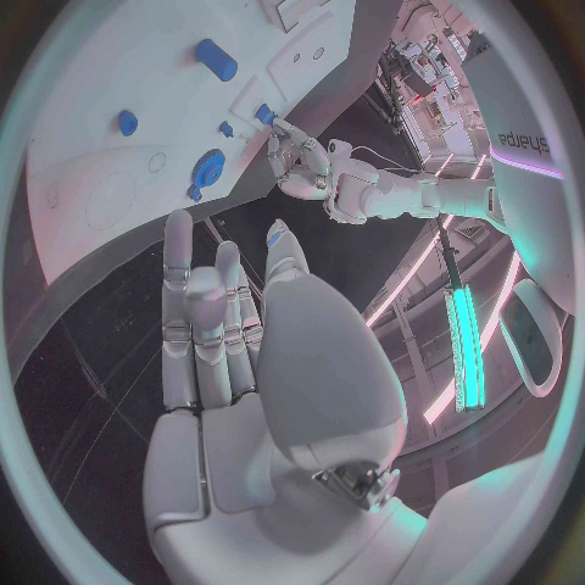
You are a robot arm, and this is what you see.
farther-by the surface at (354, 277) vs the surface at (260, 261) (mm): 194
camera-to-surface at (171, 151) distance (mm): 139
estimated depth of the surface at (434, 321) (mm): 2098
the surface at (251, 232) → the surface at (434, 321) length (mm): 3011
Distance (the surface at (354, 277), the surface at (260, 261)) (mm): 749
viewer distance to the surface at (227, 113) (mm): 165
